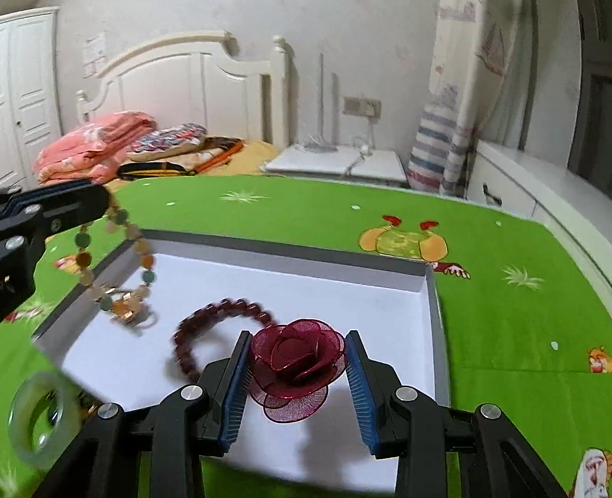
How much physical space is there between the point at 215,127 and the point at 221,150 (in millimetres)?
310

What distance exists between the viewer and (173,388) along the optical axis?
155 millimetres

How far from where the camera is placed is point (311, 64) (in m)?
1.14

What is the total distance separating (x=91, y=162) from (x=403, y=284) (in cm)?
143.3

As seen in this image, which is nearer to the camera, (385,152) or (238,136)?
(385,152)

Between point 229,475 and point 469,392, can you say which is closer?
point 229,475

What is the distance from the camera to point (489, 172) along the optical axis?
0.63 meters

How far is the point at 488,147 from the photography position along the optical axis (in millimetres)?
633

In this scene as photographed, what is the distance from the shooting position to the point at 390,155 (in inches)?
47.50

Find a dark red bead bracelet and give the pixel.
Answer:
(215,320)

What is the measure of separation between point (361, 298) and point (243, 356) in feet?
0.49

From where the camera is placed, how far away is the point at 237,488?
10.6cm

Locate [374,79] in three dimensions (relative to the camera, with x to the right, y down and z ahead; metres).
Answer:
(0.315, -0.783, 1.117)

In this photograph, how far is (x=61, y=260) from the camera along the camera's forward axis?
0.912 ft

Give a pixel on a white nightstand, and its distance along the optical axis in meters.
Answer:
(339,161), 1.090 meters

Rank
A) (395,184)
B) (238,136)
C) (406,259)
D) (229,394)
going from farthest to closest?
(238,136) > (395,184) > (406,259) > (229,394)

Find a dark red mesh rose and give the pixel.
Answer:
(295, 358)

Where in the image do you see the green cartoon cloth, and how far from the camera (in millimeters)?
[528,334], 186 millimeters

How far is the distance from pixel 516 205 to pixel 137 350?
683 mm

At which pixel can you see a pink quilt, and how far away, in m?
(95,149), 1.017 m

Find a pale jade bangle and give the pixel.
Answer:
(39, 419)

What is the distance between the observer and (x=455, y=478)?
0.10 meters

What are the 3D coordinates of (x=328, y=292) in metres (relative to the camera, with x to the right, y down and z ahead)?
(0.019, 0.036, 0.232)
